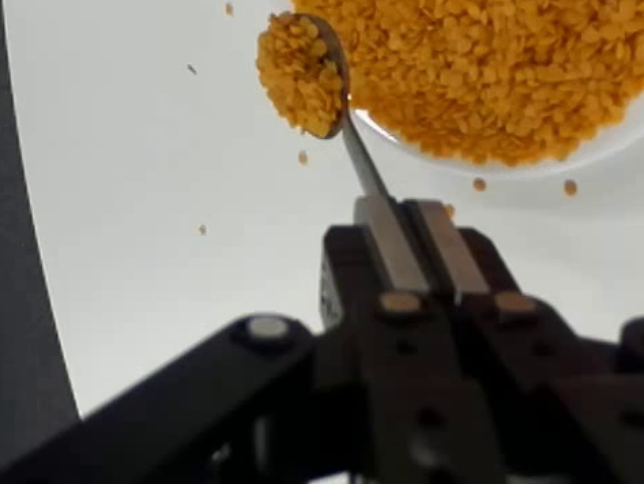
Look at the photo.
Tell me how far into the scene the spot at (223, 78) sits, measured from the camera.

Around 39.0 centimeters

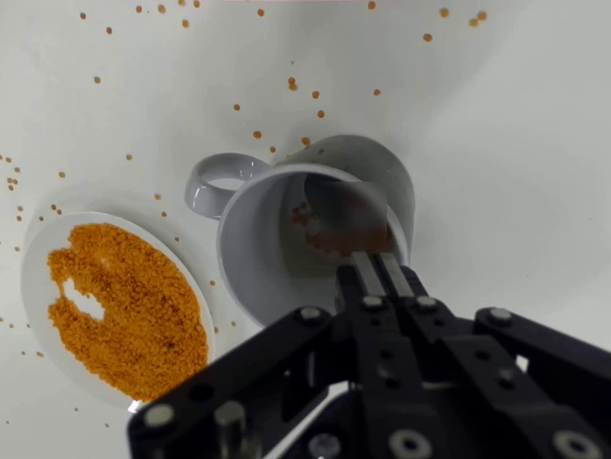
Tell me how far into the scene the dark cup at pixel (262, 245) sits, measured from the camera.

Around 24.6 centimeters

